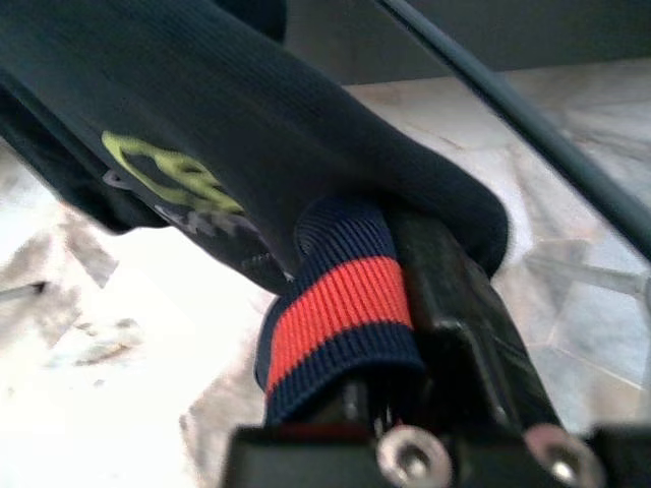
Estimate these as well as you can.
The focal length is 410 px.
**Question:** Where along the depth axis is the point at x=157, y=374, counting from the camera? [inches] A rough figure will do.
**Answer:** The camera is 31 inches from the point at x=157, y=374.

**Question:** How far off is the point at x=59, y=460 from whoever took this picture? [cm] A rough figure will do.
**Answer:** 75 centimetres or so.

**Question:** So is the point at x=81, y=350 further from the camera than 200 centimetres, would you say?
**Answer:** No.

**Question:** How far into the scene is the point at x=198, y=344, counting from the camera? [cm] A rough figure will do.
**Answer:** It's about 80 centimetres away.

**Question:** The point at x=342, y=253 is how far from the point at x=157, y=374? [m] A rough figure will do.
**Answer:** 0.83 metres or so.

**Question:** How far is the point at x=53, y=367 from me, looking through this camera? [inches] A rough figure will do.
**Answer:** Depth: 33 inches.

